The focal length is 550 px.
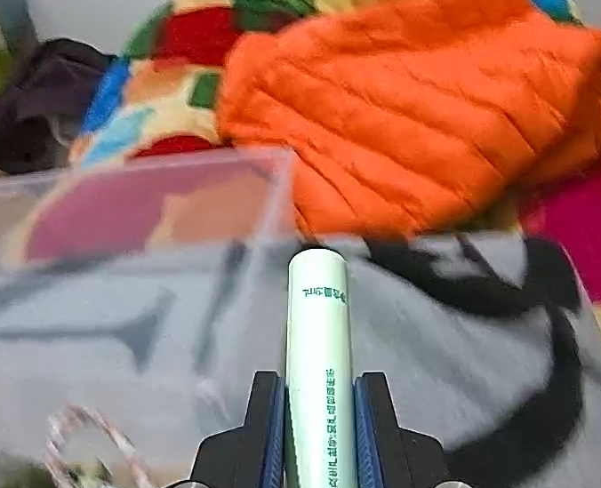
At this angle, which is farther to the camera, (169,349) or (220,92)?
(220,92)

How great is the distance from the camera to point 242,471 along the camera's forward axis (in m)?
0.086

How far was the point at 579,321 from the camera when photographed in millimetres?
233

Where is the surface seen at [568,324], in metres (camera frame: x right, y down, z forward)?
(0.124, 0.037, 0.231)

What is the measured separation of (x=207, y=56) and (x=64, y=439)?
74.1 cm

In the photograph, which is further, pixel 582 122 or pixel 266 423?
pixel 582 122

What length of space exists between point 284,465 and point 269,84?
1.832 feet

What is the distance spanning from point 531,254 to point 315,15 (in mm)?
683

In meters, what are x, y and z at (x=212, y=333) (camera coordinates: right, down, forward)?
(-0.047, 0.048, 0.287)

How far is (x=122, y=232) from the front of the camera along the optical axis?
33.4 centimetres

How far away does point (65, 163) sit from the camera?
40.01 inches

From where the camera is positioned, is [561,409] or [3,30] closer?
[561,409]

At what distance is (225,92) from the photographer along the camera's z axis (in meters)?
0.706

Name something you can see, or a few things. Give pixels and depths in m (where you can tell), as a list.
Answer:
- rope ring [92,449]
- pale green tube [321,467]: 0.104 m
- orange jacket [412,110]: 0.510 m

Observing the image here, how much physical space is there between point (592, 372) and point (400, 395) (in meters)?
0.088

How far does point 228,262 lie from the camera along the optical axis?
0.336 m

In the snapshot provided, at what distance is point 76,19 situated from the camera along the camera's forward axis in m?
1.737

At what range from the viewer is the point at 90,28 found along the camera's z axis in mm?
1760
